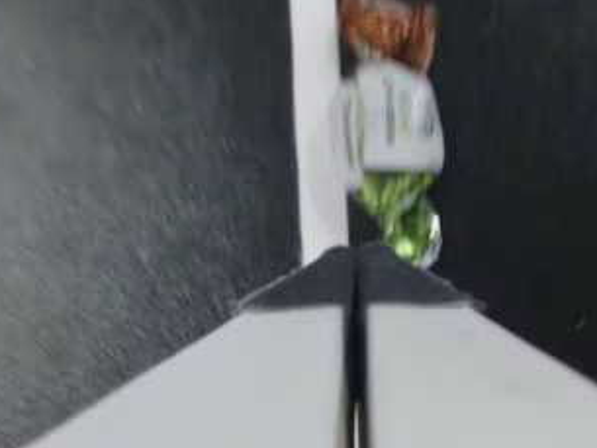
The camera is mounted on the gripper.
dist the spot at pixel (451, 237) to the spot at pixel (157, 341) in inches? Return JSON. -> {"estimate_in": 2.3}
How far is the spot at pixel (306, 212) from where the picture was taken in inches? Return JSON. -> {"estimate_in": 9.3}
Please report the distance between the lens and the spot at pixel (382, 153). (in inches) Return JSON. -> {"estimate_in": 9.1}
